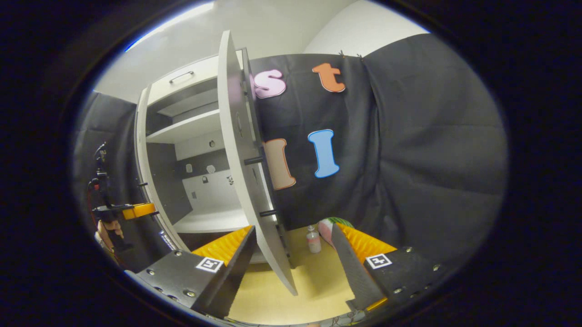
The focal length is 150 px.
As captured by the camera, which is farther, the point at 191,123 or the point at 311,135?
the point at 311,135

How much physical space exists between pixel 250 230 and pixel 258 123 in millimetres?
314

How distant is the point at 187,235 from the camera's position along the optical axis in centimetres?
42.1

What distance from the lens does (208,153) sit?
1.893 ft

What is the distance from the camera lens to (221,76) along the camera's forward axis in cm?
13.9

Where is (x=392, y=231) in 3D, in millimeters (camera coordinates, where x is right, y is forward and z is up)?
(624, 670, -455)

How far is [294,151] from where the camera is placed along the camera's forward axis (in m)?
0.666

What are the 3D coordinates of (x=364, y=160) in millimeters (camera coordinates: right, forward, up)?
(380, 706, 42)

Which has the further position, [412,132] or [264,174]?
[412,132]

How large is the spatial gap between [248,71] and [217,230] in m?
0.613

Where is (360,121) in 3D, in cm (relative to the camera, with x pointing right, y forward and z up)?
(35.8, 67.2, 27.1)

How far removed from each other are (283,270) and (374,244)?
20.3cm

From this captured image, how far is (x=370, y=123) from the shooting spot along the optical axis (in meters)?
0.680

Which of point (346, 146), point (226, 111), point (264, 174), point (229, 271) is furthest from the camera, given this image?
point (346, 146)

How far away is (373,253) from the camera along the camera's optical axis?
7.7 cm

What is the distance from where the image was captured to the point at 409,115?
18.61 inches

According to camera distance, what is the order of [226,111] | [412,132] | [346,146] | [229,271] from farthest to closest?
[346,146]
[412,132]
[226,111]
[229,271]

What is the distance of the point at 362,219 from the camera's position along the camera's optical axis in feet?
2.576

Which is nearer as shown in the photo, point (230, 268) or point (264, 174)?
point (230, 268)

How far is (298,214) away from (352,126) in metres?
0.594

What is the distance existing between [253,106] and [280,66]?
1.605ft

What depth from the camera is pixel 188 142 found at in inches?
21.74

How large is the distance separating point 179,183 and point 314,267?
74.6 cm
